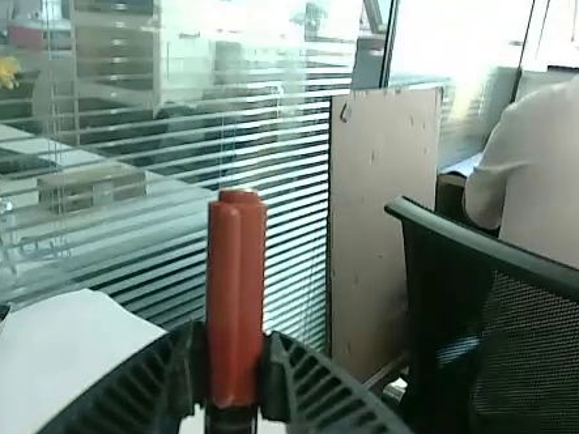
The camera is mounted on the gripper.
What's the camera depth reading for the surface at (x=268, y=80) in inches? A rough figure will do.
Approximately 39 in
Please report the distance between the lens and the surface at (x=331, y=71). (Unit: inches) A rough figure will do.
Approximately 43 in
Along the viewing direction, how far away is the surface at (x=28, y=50) in inches? A rough figure will do.
Approximately 27 in
Estimate the distance between the camera and the surface at (x=337, y=255). (Unit: inches) A rough figure will do.
Approximately 47 in
Estimate how far from the lens the surface at (x=431, y=9) is. (Unit: inches) A rough figure will do.
Approximately 51 in
